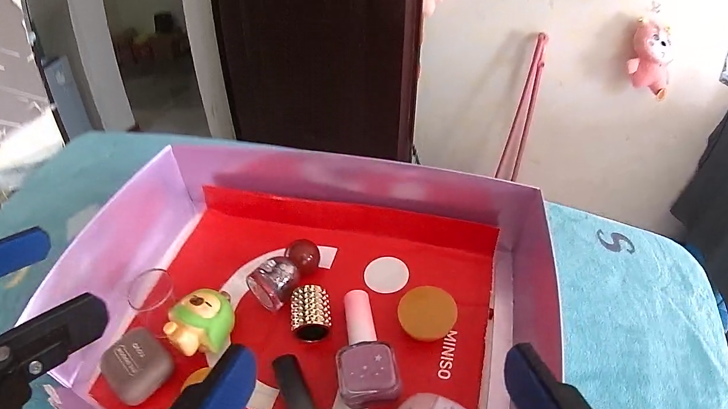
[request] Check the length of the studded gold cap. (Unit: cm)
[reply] 4
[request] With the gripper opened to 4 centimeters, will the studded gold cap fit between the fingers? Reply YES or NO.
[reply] YES
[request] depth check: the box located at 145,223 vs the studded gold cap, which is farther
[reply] box
